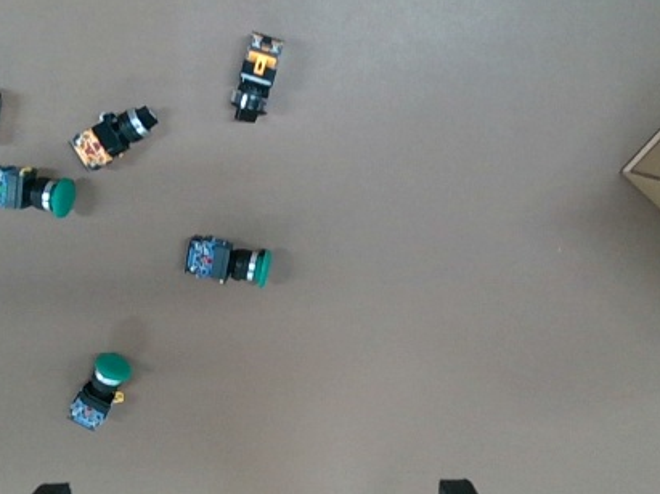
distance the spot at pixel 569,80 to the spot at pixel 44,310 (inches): 21.9
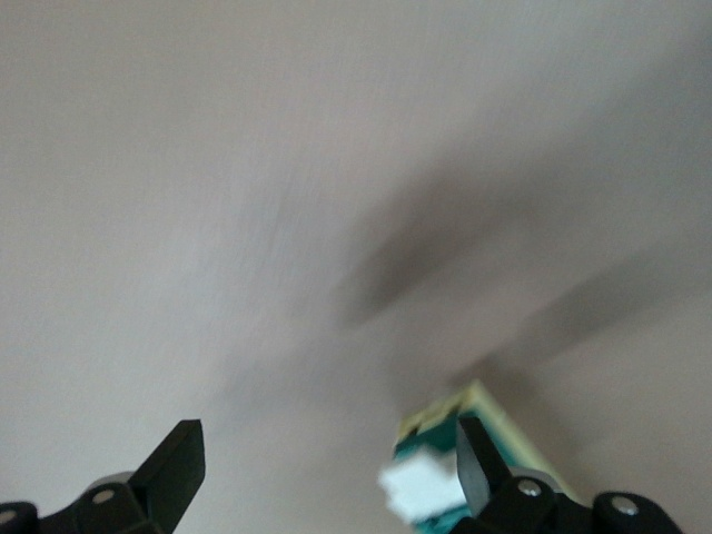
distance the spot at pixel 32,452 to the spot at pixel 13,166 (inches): 8.1
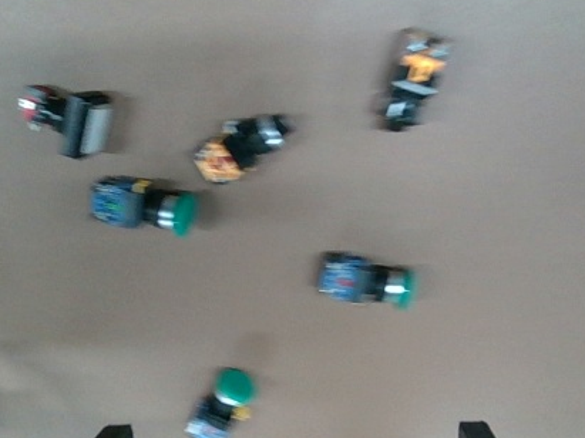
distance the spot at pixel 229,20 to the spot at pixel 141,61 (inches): 3.0
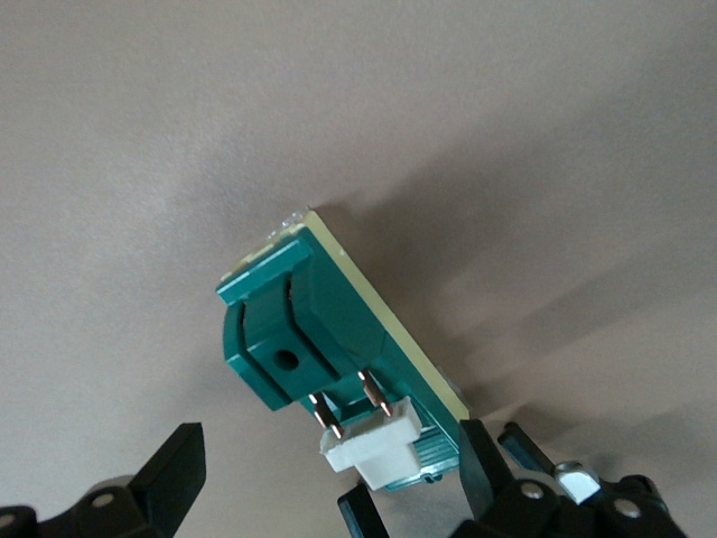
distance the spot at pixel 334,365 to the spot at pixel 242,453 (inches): 5.0
